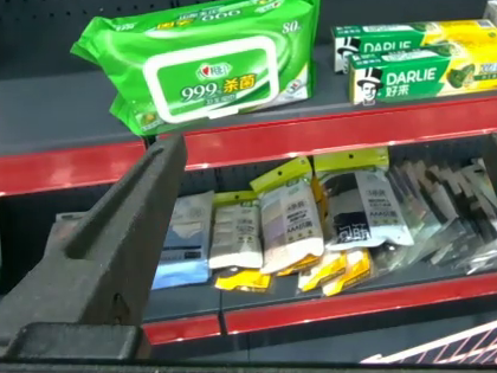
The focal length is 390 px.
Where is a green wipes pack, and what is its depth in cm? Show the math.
Pixel: (211, 59)
Edges: (110, 78), (312, 42)
Apparent span = sqrt((312 - 110)**2 + (78 - 42)**2) = 205 px
True span ~ 18.8 cm
Depth = focal length * true span / apparent span = 390 * 18.8 / 205 = 35.8 cm
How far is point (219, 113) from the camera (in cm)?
38.8
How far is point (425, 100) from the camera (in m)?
0.439
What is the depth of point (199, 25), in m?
0.334
